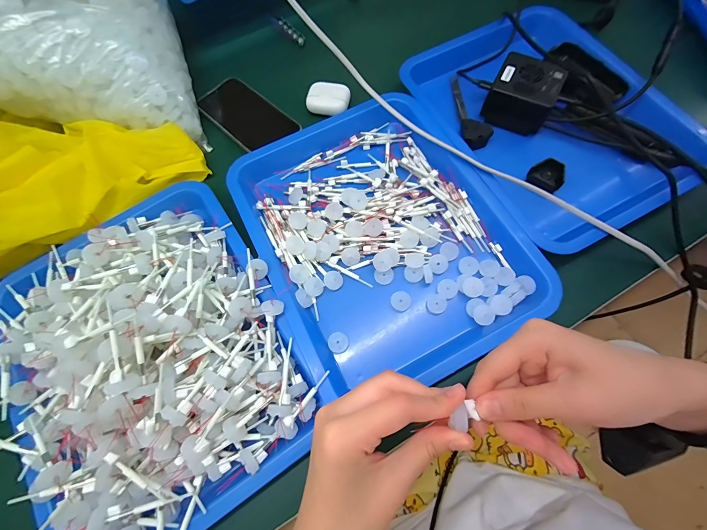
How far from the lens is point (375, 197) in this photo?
36.2 centimetres

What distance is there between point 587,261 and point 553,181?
104mm

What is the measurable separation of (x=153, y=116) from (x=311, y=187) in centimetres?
22.0

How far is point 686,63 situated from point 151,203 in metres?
0.718

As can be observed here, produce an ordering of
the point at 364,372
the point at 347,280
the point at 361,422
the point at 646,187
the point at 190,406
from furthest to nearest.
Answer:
the point at 646,187
the point at 347,280
the point at 364,372
the point at 190,406
the point at 361,422

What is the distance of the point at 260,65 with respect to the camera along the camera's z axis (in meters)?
0.467

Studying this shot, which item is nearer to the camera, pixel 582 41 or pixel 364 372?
pixel 364 372

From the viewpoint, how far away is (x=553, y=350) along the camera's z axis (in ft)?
0.607

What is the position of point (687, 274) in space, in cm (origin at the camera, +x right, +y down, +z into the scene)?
(38.3, 1.0, 34.6)

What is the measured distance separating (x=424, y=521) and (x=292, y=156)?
0.506m

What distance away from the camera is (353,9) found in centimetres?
52.5

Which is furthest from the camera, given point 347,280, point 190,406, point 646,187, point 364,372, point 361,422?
point 646,187

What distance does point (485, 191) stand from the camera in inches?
13.50

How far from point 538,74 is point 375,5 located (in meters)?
0.319

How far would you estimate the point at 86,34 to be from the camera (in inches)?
13.20

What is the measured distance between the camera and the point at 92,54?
0.339m

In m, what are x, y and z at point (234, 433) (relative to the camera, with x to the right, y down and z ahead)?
(-0.100, 0.142, 0.258)

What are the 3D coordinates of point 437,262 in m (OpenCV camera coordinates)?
(0.093, -0.002, 0.337)

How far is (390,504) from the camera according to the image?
0.558ft

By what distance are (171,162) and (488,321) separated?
1.384 ft

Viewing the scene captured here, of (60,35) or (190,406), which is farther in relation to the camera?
(60,35)

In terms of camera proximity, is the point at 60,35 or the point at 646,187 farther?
the point at 646,187

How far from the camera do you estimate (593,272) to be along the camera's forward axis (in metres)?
0.359
